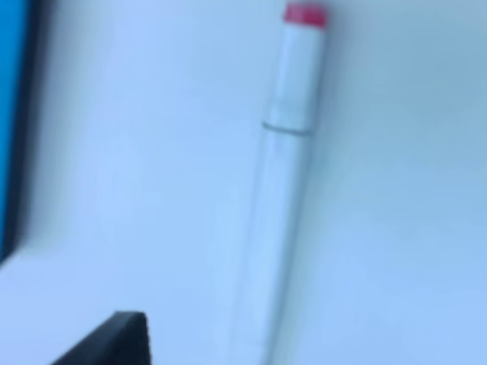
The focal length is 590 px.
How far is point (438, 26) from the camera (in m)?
0.205
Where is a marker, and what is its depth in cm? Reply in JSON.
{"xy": [289, 119], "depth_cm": 21.0}
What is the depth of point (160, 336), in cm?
25.1
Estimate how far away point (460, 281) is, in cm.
24.2
